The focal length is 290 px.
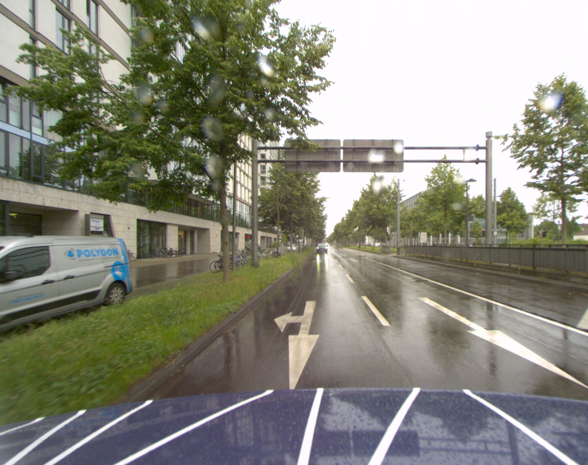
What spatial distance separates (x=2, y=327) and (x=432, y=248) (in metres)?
21.0

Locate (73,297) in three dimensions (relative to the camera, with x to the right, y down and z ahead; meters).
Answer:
(-4.49, 1.35, 6.31)

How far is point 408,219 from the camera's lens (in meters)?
67.6

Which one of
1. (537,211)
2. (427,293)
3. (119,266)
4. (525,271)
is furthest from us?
(537,211)

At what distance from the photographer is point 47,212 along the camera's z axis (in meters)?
20.8

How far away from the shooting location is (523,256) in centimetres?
1041

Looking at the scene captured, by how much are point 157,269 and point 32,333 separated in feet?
43.7

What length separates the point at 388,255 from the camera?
107 ft

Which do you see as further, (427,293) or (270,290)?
(270,290)

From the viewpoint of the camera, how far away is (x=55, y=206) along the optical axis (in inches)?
746

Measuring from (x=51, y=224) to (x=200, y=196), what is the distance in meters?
15.8

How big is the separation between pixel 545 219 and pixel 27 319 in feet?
168

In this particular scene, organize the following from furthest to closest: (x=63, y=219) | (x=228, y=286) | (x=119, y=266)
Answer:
(x=63, y=219), (x=228, y=286), (x=119, y=266)

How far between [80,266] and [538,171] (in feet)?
47.6

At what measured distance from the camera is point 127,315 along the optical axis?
6.02 m

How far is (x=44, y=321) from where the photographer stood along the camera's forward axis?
5681 millimetres

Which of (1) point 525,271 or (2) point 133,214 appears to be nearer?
(1) point 525,271

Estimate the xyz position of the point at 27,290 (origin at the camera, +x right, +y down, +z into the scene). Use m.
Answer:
(-4.60, 1.03, 5.42)

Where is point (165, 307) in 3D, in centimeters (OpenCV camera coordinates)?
(-270, 160, 632)

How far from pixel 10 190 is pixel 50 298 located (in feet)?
49.5

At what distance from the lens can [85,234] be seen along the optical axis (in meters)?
20.5

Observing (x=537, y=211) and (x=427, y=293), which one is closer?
(x=427, y=293)

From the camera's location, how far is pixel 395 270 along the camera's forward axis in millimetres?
16071
